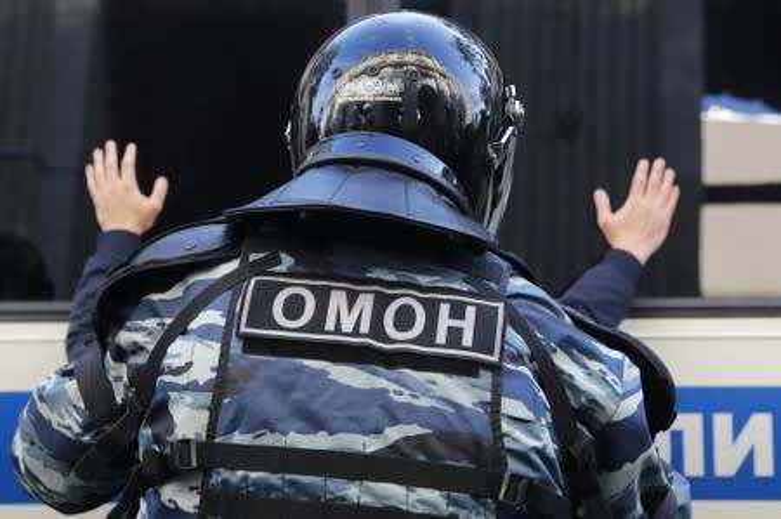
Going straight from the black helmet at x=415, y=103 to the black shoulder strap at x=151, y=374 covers 1.4 feet.
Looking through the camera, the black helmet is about 6.9 feet away.
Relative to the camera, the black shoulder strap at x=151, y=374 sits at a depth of 6.6 feet.
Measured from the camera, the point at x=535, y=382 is 6.5 feet away.
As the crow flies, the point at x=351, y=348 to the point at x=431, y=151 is 0.9 feet.
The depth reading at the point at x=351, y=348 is 6.4 feet.
